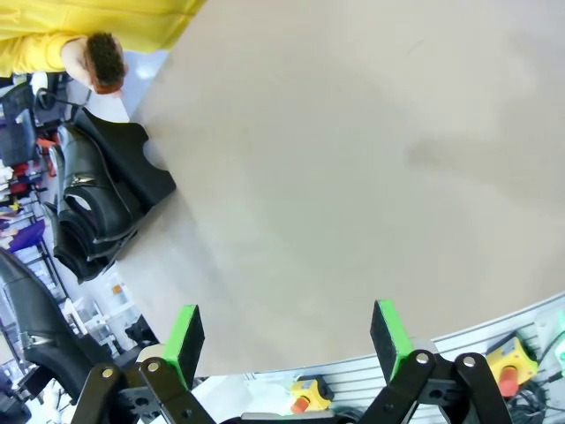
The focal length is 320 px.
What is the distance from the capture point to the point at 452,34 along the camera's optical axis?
262mm

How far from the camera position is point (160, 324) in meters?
0.82

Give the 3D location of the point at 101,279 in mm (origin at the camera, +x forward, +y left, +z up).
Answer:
(3342, 2146, -726)

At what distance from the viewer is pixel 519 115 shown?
25.1 centimetres

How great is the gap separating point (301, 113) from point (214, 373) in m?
0.66

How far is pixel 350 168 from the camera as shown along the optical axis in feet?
1.25

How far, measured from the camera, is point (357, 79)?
339 millimetres

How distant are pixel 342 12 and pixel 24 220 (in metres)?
6.14

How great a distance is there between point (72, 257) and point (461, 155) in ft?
2.37

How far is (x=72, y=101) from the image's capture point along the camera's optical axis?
9.393 feet

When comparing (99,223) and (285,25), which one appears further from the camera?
(99,223)

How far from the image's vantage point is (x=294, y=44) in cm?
36.5

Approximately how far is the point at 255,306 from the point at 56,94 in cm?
321.7

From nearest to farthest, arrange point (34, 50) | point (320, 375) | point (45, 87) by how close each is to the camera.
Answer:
point (34, 50) < point (320, 375) < point (45, 87)

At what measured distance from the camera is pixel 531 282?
287mm

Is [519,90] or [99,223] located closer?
[519,90]

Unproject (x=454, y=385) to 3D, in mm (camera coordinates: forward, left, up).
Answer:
(86, -57, -56)

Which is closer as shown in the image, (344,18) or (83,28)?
(344,18)

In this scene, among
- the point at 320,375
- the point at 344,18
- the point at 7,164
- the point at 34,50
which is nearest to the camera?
the point at 344,18

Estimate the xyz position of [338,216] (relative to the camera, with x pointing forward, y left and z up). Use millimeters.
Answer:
(410, -72, 2)

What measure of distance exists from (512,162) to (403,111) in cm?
13.3

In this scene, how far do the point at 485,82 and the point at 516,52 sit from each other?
0.05 meters

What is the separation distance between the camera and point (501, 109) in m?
0.26
